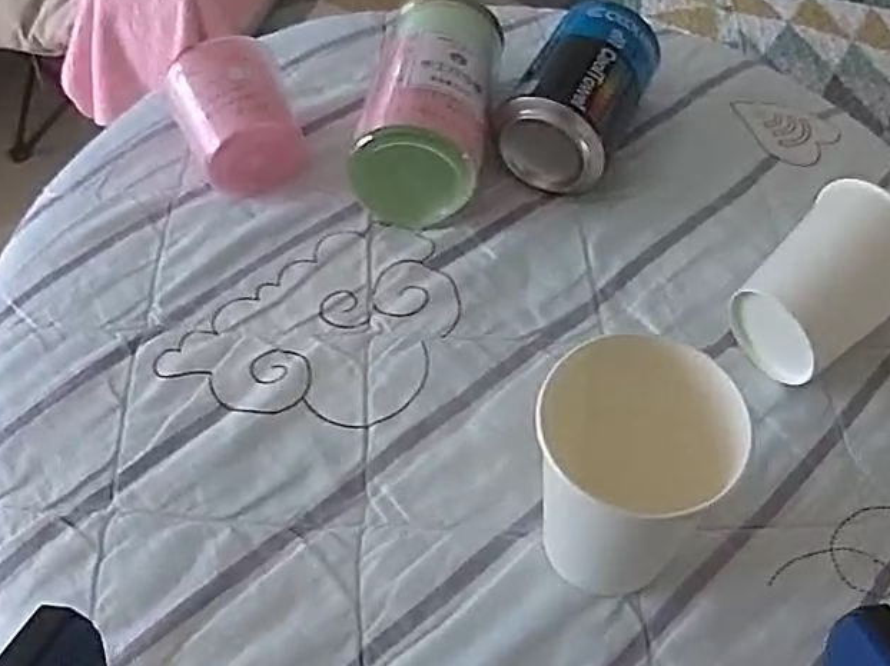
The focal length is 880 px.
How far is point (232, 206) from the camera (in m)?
0.46
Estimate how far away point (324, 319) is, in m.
0.42
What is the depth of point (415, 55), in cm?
44.7
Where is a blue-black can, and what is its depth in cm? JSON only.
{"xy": [568, 113], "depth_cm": 43.5}
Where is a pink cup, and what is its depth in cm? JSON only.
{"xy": [228, 93], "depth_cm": 43.6}
